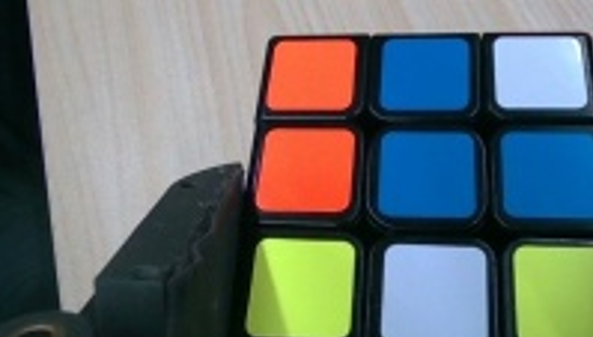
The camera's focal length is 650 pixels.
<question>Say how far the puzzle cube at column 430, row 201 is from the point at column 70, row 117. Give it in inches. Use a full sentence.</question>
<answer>distance from the puzzle cube at column 430, row 201 to the point at column 70, row 117 is roughly 5.2in</answer>
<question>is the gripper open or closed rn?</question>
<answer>can't tell, only one finger is clearly visible</answer>
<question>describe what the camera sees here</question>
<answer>A scrambled puzzle cube with orange, blue, white and yellow-green squares sits on a light wood-grain surface, with a dark gripper finger next to its left side.</answer>
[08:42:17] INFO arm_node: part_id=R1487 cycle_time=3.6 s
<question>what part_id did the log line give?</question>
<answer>The part_id in the log is R1487.</answer>
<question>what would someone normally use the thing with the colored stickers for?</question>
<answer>solving it as a puzzle</answer>
